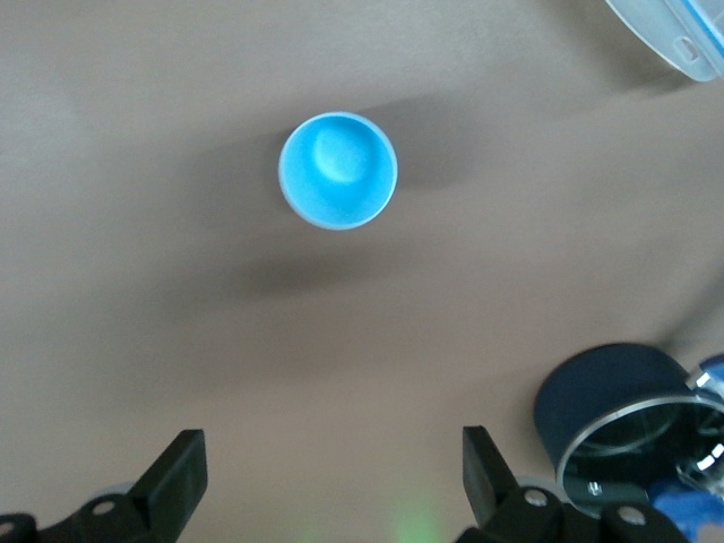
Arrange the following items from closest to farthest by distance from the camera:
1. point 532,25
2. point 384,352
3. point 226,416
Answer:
point 532,25
point 384,352
point 226,416

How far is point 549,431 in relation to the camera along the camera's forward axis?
426 mm

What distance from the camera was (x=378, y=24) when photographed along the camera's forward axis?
0.32 metres

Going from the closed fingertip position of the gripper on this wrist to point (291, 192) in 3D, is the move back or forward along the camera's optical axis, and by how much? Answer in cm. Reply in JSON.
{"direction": "forward", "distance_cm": 14.8}

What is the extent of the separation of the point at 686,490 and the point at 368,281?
0.32m

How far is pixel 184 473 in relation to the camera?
0.13 meters

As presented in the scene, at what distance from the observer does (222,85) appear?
34.0cm

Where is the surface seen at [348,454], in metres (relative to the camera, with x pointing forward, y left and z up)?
(0.509, 0.019, -0.211)

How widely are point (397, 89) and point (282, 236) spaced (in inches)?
6.21

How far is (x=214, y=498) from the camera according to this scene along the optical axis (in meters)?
0.54

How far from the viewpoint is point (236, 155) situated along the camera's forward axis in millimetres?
363

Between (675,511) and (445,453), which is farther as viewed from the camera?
(445,453)

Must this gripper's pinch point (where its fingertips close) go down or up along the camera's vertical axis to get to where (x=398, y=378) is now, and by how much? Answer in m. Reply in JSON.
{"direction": "down", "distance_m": 0.050}

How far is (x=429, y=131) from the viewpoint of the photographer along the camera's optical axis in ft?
1.16

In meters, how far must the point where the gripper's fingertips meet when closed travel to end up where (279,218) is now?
0.25

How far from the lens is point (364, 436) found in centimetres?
49.6

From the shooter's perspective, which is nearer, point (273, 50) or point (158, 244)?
point (273, 50)

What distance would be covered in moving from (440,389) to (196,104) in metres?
0.36

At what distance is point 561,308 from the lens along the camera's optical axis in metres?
0.42

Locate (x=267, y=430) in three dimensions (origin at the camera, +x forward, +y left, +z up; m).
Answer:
(0.494, 0.110, -0.178)

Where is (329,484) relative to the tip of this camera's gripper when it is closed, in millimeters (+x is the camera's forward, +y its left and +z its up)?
(368, 32, -198)

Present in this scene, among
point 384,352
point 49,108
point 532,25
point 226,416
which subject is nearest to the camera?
point 532,25

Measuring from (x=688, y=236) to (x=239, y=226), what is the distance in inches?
15.72

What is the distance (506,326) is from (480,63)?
0.24 m

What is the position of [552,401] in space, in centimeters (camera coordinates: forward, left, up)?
(43.6, -18.8, -12.8)

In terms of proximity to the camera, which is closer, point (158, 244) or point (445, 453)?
point (158, 244)

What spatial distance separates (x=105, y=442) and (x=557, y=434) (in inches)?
19.45
